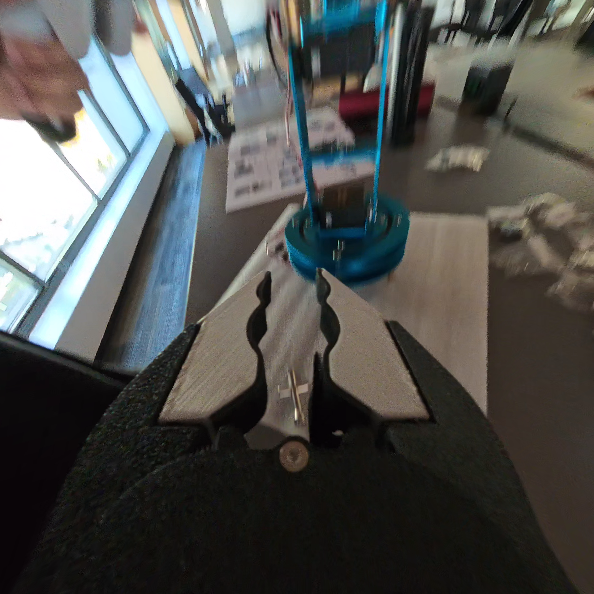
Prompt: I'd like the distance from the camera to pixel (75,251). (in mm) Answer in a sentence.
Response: Pixel (75,251) is at a depth of 2040 millimetres.

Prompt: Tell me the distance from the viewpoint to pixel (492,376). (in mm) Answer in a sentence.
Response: Pixel (492,376) appears at a camera distance of 206 millimetres.

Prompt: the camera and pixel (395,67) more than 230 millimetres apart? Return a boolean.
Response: True

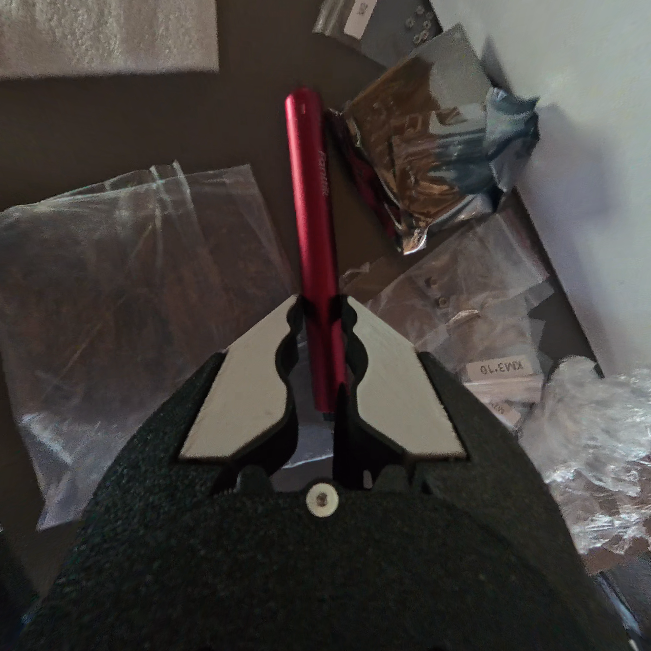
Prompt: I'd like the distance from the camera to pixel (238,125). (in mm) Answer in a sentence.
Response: Pixel (238,125) is at a depth of 150 millimetres.

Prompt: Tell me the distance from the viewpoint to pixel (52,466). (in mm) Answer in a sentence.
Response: Pixel (52,466) appears at a camera distance of 163 millimetres.

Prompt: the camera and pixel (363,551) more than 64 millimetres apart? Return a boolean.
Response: False

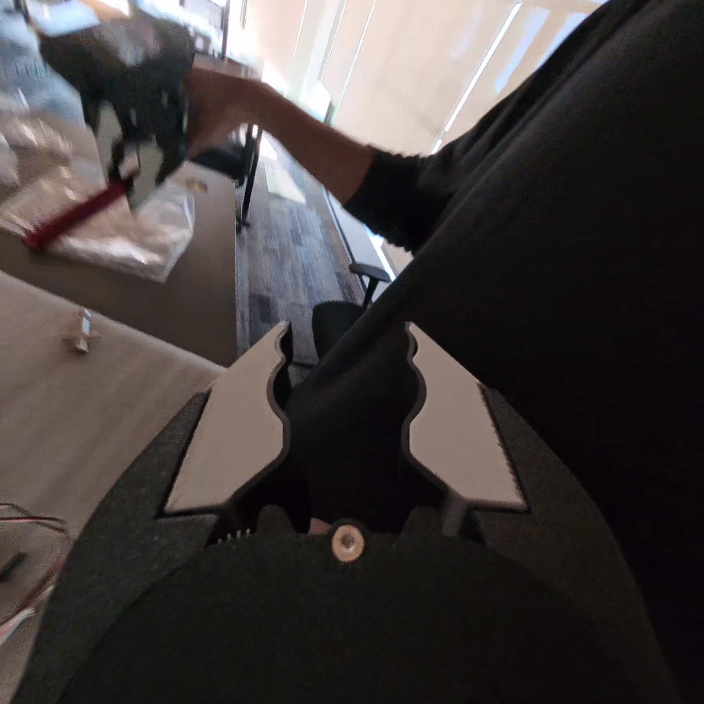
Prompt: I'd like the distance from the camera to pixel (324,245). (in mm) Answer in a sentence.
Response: Pixel (324,245) is at a depth of 2869 millimetres.

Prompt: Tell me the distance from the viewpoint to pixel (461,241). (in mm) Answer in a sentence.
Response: Pixel (461,241) appears at a camera distance of 216 millimetres.

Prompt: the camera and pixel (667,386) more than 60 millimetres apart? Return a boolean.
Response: True

